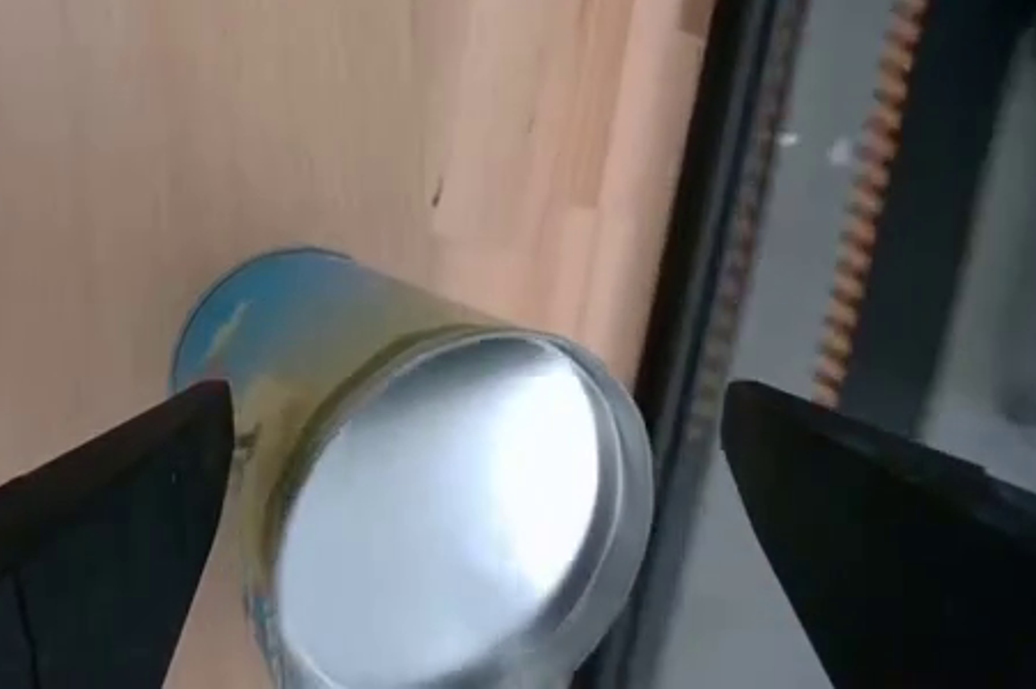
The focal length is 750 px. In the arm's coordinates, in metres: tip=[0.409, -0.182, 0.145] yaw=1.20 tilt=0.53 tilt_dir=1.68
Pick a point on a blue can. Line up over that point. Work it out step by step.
Blue can: at (426, 462)
Where the gripper would land: (428, 376)
Error right in the picture ≈ -0.001 m
Error up in the picture ≈ -0.015 m
Picture right, in the arm's axes = (cos(yaw), sin(yaw)) = (cos(1.20), sin(1.20)) = (0.362, 0.932)
Picture up, in the arm's axes = (-sin(yaw), cos(yaw)) = (-0.932, 0.362)
Move = error right × picture right + error up × picture up = -0.001 × (0.362, 0.932) + (-0.015) × (-0.932, 0.362) = (0.014, -0.006) m
Goal = tip + move = (0.409, -0.182) + (0.014, -0.006) = (0.423, -0.188) m
Length of the move = √(0.014² + (-0.006)²) = 0.015 m
Already lined up (within 0.02 m)? 0.015 < 0.02, so yes
